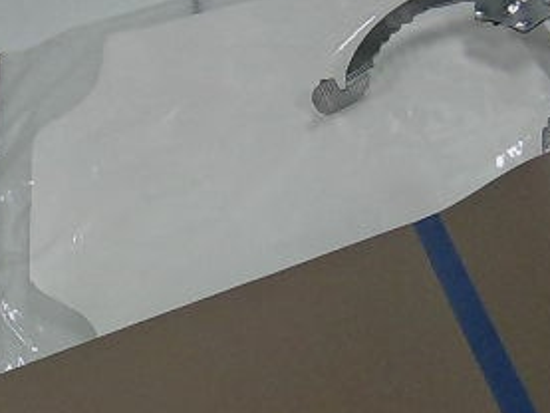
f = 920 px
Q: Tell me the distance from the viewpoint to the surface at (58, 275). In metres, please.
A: The camera is 0.501 metres from the surface at (58, 275).
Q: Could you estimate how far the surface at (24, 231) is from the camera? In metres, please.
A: I'd estimate 0.527 metres.
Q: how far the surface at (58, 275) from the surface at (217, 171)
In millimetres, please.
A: 104 millimetres
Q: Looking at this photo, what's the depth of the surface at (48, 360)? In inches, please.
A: About 13.8 inches from the camera.
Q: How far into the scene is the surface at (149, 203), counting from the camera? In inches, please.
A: Approximately 20.3 inches.
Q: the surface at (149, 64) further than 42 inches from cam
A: no
